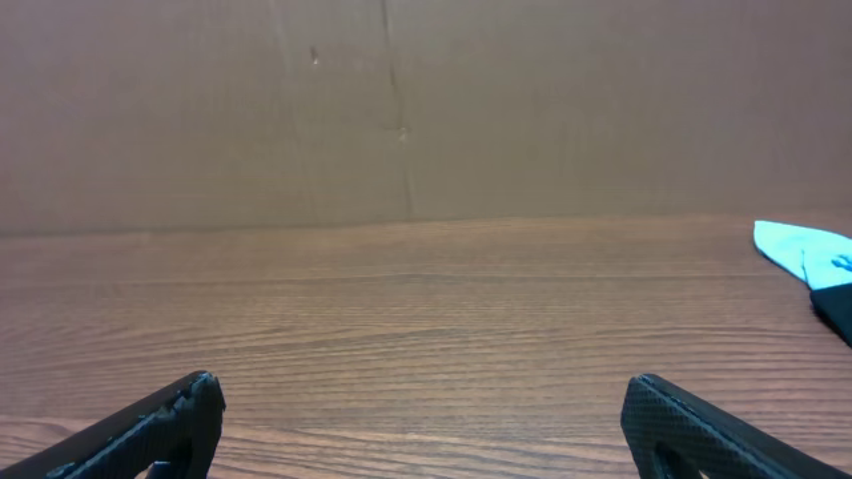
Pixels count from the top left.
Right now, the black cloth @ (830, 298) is 0.45 metres from the gripper tips.
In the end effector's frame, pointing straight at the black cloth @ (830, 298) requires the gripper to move down.
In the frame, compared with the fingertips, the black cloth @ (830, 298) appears higher.
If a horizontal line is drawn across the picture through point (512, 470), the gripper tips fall above it.
